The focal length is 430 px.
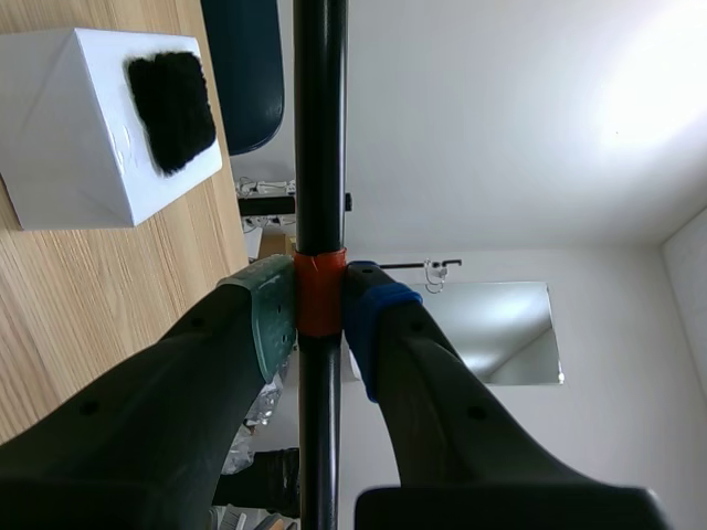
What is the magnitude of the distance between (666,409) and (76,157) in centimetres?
275.3

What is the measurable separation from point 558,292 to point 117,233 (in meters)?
2.54

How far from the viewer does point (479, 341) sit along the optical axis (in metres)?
2.46

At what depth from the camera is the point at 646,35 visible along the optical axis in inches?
52.07

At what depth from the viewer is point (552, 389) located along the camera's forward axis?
231.4 centimetres

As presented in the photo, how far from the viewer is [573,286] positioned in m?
2.51

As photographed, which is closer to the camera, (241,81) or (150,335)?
(150,335)

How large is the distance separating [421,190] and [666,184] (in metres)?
1.15

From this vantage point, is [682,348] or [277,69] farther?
[682,348]

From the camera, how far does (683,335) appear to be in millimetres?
2340

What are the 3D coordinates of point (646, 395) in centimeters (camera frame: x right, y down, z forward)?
(150.4, 70.1, 224.2)

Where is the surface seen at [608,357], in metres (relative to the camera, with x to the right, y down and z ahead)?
(1.353, 0.517, 2.339)

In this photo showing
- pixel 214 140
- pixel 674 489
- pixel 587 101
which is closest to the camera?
pixel 214 140

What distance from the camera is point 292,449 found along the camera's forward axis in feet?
7.16

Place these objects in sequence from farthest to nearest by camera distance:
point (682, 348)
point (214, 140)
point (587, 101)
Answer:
point (682, 348), point (587, 101), point (214, 140)

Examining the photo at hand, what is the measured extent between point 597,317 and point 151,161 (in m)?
2.63

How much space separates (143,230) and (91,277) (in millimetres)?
85

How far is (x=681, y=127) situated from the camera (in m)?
1.67

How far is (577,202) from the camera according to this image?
2.15 metres

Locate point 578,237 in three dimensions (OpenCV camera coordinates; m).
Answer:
(1.251, -0.142, 2.470)

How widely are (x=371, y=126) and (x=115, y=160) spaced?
5.072 feet

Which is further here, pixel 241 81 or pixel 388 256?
pixel 388 256

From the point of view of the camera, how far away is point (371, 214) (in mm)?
2288
